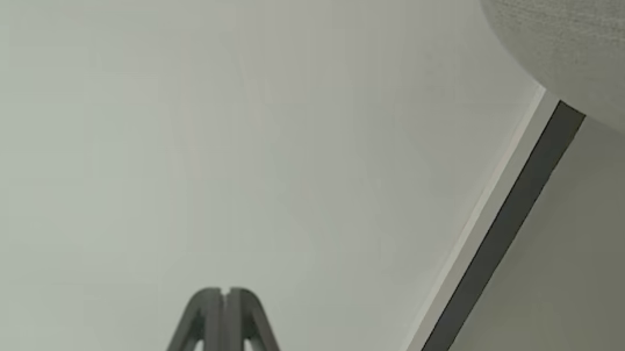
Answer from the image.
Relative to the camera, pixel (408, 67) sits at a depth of 50.3 centimeters.
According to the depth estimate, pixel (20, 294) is 48.0 centimeters from the camera.
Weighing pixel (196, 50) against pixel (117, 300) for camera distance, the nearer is pixel (196, 50).
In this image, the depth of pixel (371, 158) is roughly 52.1 centimeters.
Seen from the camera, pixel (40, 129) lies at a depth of 41.8 centimeters.
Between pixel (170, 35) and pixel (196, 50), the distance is 2.3 centimeters.
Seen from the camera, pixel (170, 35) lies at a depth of 42.1 centimeters.
